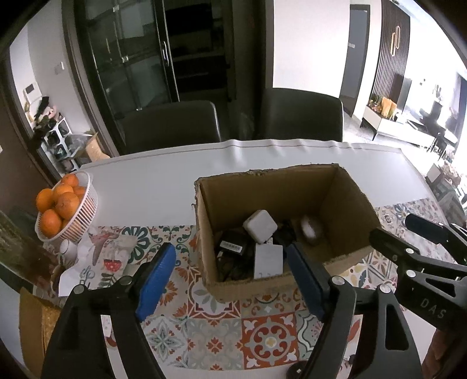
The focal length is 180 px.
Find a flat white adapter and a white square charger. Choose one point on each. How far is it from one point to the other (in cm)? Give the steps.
Flat white adapter: at (268, 259), depth ≈ 27.7 cm
White square charger: at (260, 225), depth ≈ 28.9 cm
Offset in the image plane ≈ 5.8 cm
Depth offset = 28.9 − 27.7 = 1.2 cm
Total distance = √(offset in the image plane² + depth offset²) = √(5.8² + 1.2²) = 5.9 cm
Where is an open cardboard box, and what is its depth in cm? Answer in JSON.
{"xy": [350, 189], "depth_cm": 23.7}
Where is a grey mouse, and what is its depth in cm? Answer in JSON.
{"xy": [310, 228], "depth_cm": 31.1}
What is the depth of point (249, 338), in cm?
22.9
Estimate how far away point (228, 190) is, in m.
0.264
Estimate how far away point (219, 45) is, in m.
2.074
